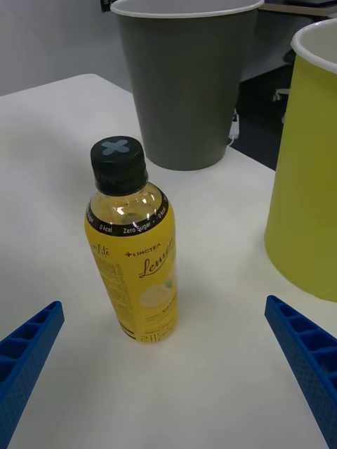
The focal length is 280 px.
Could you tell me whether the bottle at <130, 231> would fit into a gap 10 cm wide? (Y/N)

Y

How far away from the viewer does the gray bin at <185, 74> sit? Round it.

36 cm

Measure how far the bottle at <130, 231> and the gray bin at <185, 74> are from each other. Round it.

28 cm

